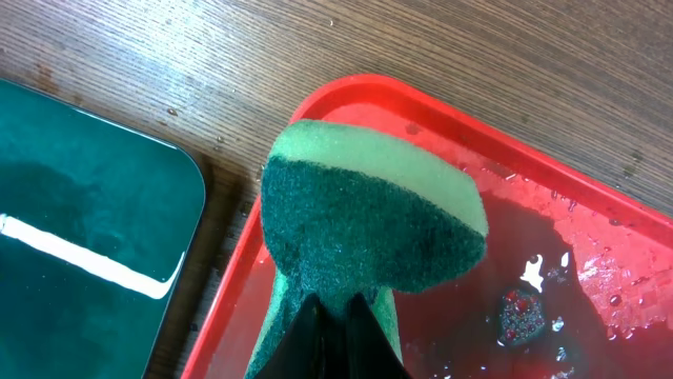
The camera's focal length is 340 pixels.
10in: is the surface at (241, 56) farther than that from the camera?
No.
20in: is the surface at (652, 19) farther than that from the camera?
No.
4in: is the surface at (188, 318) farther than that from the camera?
Yes.
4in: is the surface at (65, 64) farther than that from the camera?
Yes.
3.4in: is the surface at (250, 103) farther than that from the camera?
Yes.
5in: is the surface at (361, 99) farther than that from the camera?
Yes.
